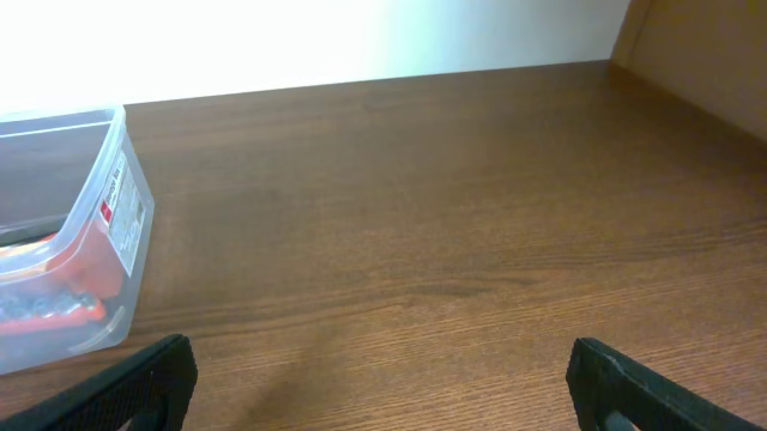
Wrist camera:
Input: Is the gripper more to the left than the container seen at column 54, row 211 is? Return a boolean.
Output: false
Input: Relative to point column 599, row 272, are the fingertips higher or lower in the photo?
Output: lower
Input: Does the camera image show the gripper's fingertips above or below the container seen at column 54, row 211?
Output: below
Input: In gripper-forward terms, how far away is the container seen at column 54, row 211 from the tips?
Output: 0.246 m
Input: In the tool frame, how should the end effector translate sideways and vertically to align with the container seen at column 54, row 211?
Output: 0.298 m left; 0.072 m down
